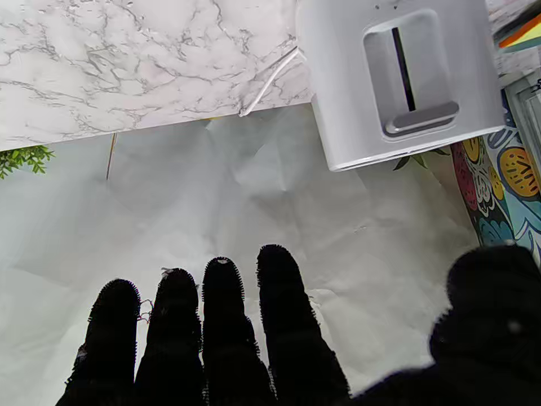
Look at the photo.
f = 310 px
what is distance of pixel 25,135 to the camera Answer: 0.440 m
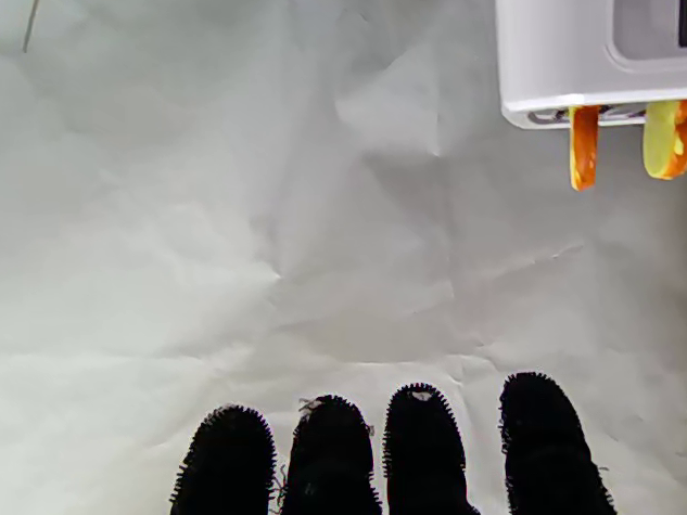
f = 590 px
what is distance of pixel 46,278 to the camera Answer: 0.743 m
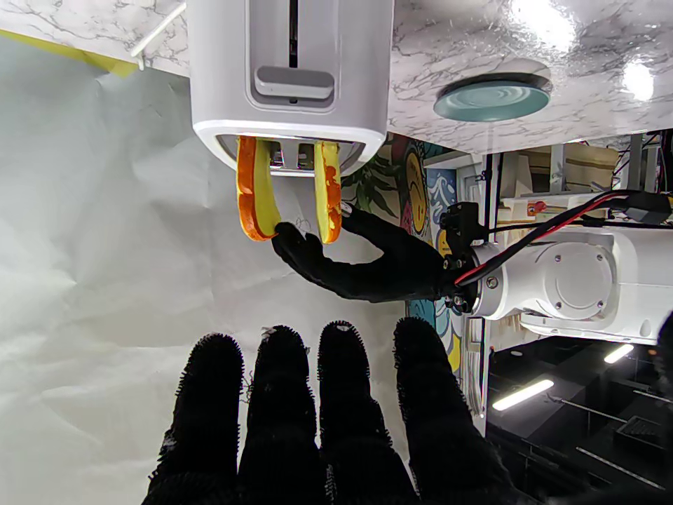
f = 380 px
what is distance of pixel 624,428 to the camera Answer: 3.889 m
